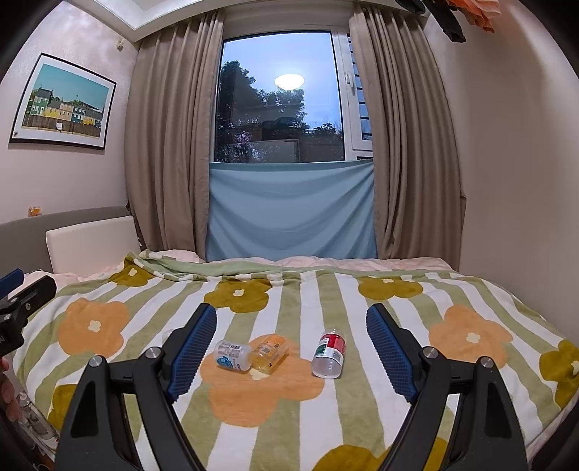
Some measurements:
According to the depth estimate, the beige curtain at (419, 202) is 113.5 cm from the camera.
